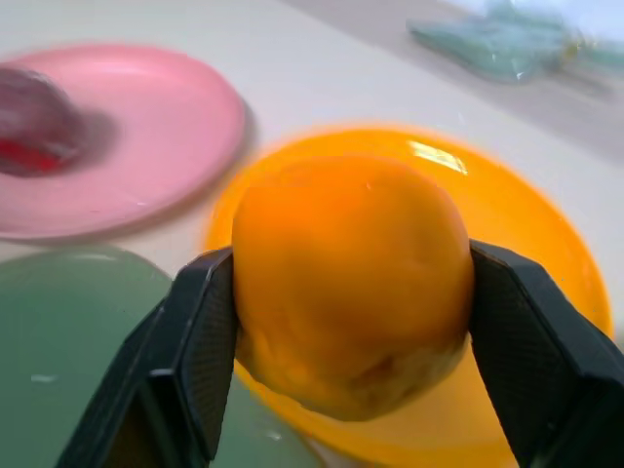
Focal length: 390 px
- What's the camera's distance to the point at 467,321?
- 83 millimetres.
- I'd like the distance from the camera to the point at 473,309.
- 85 millimetres.
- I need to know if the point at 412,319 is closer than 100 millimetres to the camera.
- Yes.
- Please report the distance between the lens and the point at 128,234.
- 208 millimetres.
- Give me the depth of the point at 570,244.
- 208 millimetres.
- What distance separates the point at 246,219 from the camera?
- 85 millimetres.
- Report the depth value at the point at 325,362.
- 73 millimetres.
